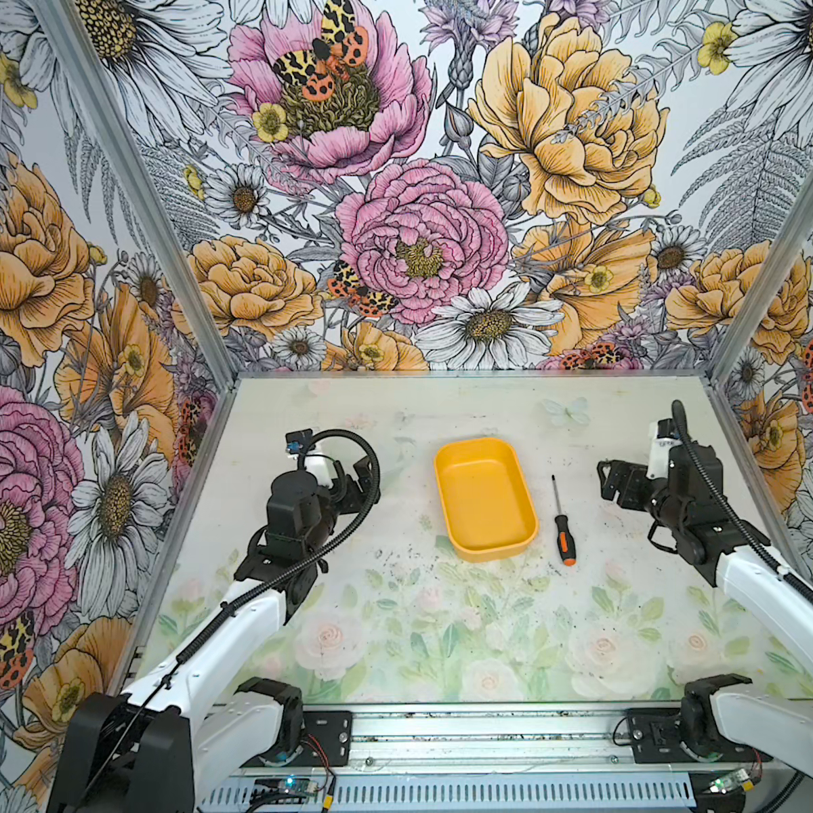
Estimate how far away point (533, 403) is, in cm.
118.7
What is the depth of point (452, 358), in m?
1.251
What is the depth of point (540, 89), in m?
0.822
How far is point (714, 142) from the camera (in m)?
0.878
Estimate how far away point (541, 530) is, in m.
0.984
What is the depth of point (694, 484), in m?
0.649
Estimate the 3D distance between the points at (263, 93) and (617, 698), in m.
1.102
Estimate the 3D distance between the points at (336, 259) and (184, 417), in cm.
46.5
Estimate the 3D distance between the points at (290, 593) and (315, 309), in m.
0.706
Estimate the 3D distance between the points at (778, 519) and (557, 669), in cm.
57.8
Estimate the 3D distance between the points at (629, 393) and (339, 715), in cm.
90.2
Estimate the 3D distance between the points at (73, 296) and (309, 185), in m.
0.423
